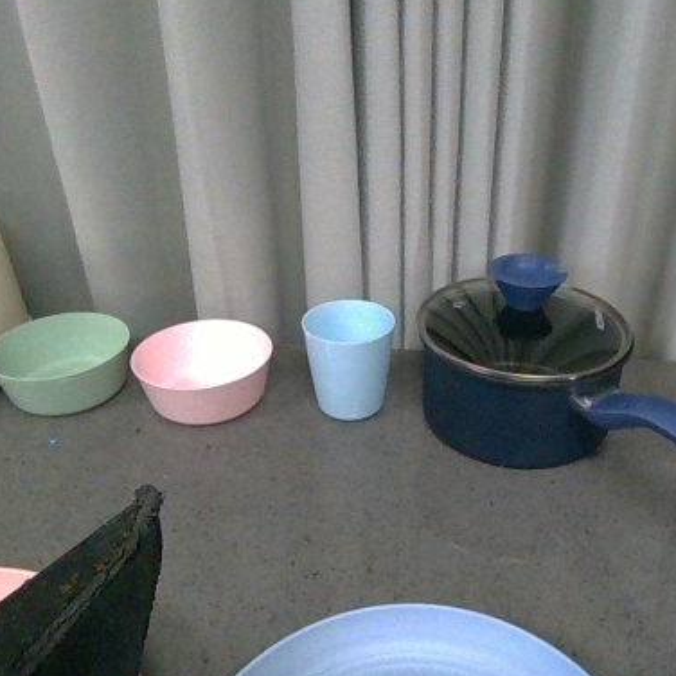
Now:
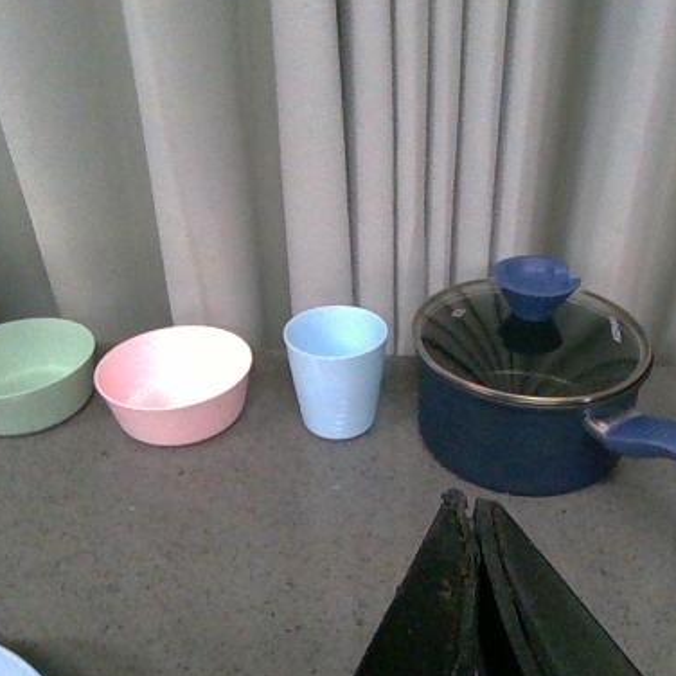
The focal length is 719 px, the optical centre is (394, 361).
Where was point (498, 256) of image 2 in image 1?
[495, 254]
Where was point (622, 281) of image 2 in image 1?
[610, 281]
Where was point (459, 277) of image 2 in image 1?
[460, 275]
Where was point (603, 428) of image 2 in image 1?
[586, 403]
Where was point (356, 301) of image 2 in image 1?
[367, 295]
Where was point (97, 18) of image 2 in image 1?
[137, 43]
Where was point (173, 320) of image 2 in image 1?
[199, 315]
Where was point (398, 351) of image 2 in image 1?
[404, 344]
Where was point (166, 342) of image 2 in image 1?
[194, 333]
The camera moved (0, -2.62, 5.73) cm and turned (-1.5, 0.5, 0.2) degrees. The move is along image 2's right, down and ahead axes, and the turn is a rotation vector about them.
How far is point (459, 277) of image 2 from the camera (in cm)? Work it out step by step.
In image 1: (460, 275)
Lens distortion: small
With the camera's turn undone = (460, 275) rotated by (1.5, -0.5, -0.2) degrees = (454, 256)
Parallax in y = 256 - 277 = -21 px
Pixels from centre = 256 - 361 = -105 px
Depth = (focal length × move down - pixels from centre × move ahead) / parallax = (719 × (-2.62) - (-105) × 5.73) / (-21) = (-1883.78 - (-601.65)) / (-21) = -1282.13 / (-21) = 61.1 cm
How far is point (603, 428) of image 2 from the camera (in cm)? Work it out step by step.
In image 1: (586, 403)
Lens distortion: small
With the camera's turn undone = (586, 403) rotated by (1.5, -0.5, -0.2) degrees = (579, 383)
Parallax in y = 383 - 428 = -45 px
Pixels from centre = 383 - 361 = 22 px
Depth = (focal length × move down - pixels from centre × move ahead) / parallax = (719 × (-2.62) - 22 × 5.73) / (-45) = (-1883.78 - 126.06) / (-45) = -2009.84 / (-45) = 44.7 cm
